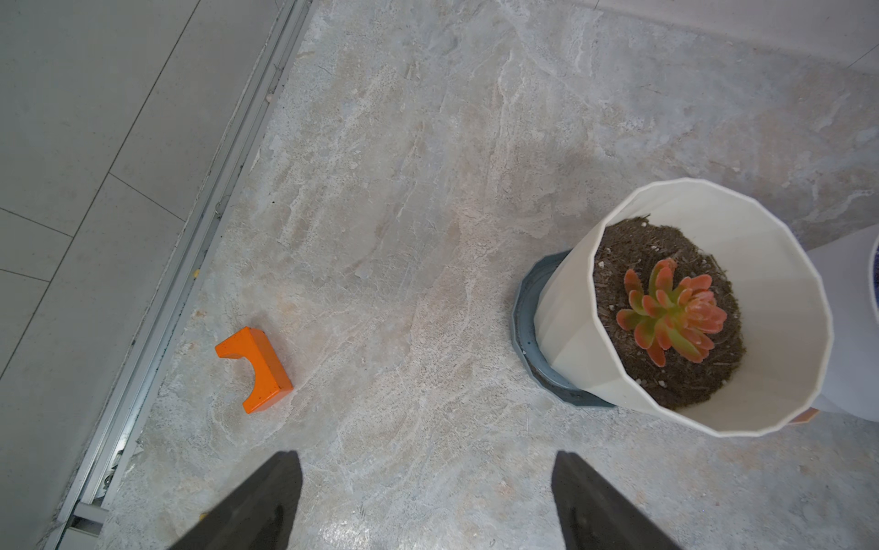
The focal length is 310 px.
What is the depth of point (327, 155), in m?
0.328
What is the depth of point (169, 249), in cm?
32.4
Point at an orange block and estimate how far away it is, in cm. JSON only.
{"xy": [248, 344], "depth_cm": 25.5}
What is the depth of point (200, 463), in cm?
25.6
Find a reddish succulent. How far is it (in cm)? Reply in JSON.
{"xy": [673, 317], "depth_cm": 19.3}
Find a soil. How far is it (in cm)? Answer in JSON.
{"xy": [636, 243], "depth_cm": 22.3}
